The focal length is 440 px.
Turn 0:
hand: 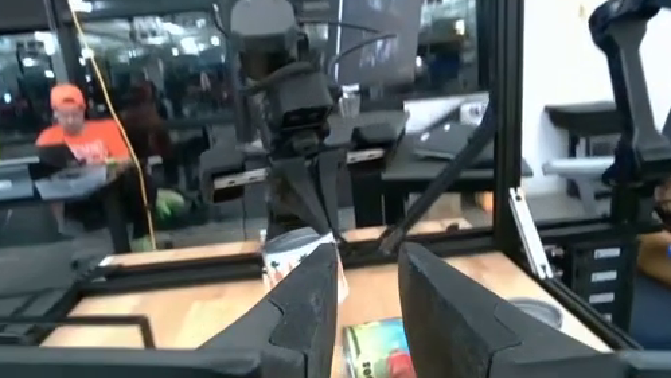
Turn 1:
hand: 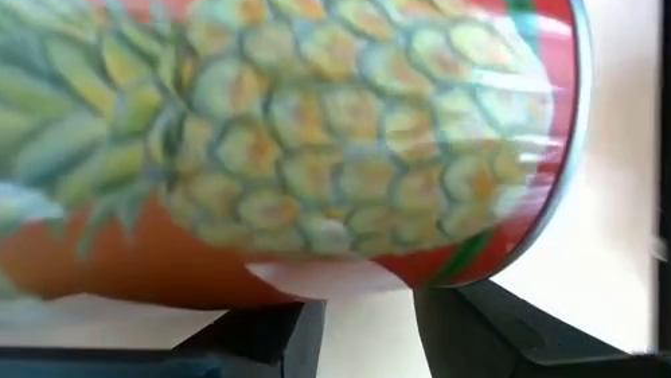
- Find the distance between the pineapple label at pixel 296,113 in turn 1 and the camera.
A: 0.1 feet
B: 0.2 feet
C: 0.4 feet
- B
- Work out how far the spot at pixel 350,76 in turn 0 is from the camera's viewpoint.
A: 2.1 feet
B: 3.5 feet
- B
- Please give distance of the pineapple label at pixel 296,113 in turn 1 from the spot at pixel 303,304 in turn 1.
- 0.1 feet
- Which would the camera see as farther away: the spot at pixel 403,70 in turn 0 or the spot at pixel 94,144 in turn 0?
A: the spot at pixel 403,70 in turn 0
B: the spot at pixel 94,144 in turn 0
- B
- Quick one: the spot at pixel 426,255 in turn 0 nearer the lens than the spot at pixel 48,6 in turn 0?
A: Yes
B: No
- A
